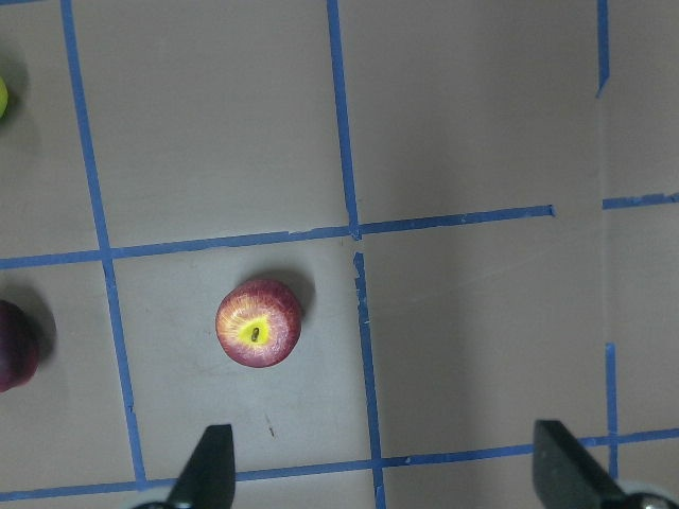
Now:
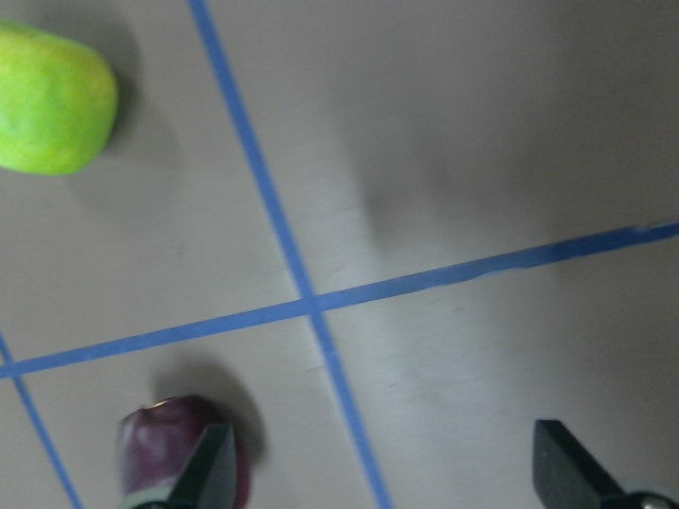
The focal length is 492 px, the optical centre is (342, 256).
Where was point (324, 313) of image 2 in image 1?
[113, 260]
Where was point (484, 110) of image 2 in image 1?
[221, 162]
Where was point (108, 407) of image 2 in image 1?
out of view
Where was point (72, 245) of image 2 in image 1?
out of view
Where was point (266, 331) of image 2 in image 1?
[72, 266]
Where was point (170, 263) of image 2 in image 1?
[15, 212]
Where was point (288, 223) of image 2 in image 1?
[100, 201]
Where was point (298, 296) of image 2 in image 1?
[99, 247]
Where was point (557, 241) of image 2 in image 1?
[249, 237]
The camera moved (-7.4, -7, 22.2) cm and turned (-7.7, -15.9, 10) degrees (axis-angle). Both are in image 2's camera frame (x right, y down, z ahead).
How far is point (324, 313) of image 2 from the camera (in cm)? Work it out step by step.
Match in image 1: (113, 260)
Lens distortion: small
Without the rotation = (113, 260) rotated by (7.7, 15.9, -10) degrees = (261, 221)
Shift in y = 221 - 313 = -92 px
Pixels from centre = 221 - 256 = -35 px
Depth = (focal length * move down - pixels from centre * move ahead) / shift = (492 * (-7) - (-35) * 22.2) / (-92) = (-3444 - (-777)) / (-92) = -2667 / (-92) = 29.0 cm
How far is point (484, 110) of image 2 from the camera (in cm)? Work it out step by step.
Match in image 1: (221, 162)
Lens distortion: small
Without the rotation = (221, 162) rotated by (7.7, 15.9, -10) degrees = (338, 106)
Shift in x = 338 - 484 = -146 px
Pixels from centre = 338 - 342 = -4 px
Depth = (focal length * move right - pixels from centre * move ahead) / shift = (492 * (-7.4) - (-4) * 22.2) / (-146) = (-3640.8 - (-88.8)) / (-146) = -3552 / (-146) = 24.3 cm
